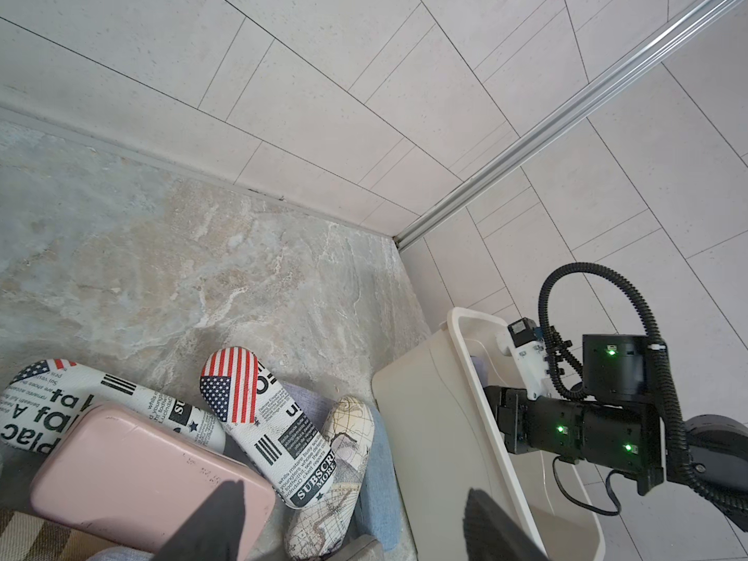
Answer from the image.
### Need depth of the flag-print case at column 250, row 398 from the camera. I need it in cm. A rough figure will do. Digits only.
32

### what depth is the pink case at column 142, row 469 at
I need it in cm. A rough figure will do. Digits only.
24

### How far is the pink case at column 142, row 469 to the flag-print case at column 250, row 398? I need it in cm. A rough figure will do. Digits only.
10

